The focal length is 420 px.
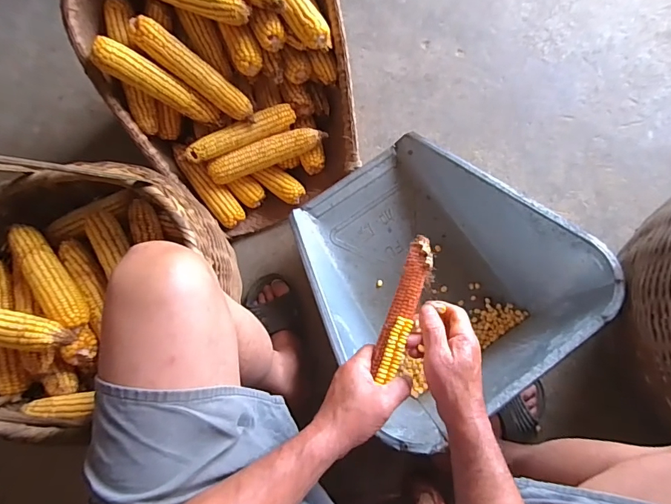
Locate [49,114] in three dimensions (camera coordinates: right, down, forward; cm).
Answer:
(-63.1, -30.5, 96.2)

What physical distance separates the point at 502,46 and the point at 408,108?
0.268 meters

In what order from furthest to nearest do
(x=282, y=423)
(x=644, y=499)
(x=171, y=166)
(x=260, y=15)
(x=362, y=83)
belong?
(x=362, y=83) → (x=171, y=166) → (x=260, y=15) → (x=282, y=423) → (x=644, y=499)

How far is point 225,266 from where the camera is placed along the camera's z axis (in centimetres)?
63.3

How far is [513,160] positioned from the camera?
888 mm

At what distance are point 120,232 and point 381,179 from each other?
46.4 cm

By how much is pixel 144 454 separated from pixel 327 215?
530mm

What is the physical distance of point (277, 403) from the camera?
52.5cm

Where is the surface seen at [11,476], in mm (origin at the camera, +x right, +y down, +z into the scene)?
(-676, 468, 912)

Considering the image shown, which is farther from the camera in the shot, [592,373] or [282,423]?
[592,373]

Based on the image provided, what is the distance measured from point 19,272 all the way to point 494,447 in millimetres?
714

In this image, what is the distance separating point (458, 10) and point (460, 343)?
85.7 centimetres

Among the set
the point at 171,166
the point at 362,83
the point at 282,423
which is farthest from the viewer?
the point at 362,83

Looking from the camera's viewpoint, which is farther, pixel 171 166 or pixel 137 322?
pixel 171 166

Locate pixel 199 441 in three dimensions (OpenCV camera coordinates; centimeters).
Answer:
(-12.2, 17.1, 38.7)

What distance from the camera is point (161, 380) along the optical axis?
1.228 ft

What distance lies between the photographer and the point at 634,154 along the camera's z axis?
0.872m

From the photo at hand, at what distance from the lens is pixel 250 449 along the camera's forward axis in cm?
41.7

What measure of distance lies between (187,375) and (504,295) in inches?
24.97

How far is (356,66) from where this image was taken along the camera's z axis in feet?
3.151

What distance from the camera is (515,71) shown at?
935mm

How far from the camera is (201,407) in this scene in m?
0.389

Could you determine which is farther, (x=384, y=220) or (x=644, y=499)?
(x=384, y=220)
